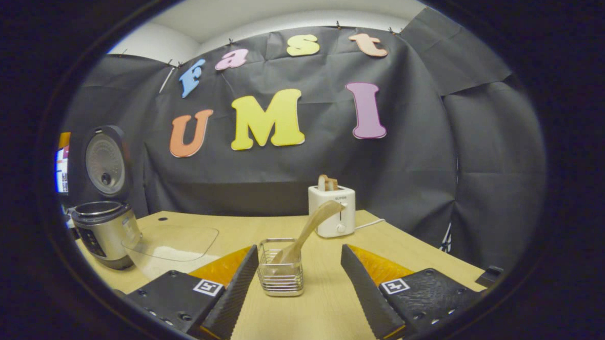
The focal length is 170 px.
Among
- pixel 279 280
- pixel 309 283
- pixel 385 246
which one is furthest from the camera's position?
pixel 385 246

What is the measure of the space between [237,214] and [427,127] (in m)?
1.07

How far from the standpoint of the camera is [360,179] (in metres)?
0.72

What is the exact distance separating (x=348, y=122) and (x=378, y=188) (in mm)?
364

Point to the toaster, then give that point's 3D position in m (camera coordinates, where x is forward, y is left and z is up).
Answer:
(333, 221), at (0.476, -0.093, -0.171)

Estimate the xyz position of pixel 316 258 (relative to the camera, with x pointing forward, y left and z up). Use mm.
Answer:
(358, -37, -244)

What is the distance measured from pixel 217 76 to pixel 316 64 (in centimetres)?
61.8

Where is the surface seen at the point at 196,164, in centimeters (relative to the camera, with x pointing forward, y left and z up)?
(78.9, 57.3, 4.7)

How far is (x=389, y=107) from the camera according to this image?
0.68 m

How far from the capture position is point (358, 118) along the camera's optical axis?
0.70 meters

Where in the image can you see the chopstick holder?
(280, 268)

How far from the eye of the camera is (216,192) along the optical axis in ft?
2.52

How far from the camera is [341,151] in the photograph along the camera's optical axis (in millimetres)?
715

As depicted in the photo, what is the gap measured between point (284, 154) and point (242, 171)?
218 millimetres

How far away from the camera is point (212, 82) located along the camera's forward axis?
2.718 feet

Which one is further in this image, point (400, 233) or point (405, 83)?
point (405, 83)

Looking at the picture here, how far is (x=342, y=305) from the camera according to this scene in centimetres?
18.1

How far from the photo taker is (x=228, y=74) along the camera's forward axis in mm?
808

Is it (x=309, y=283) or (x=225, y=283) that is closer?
(x=225, y=283)
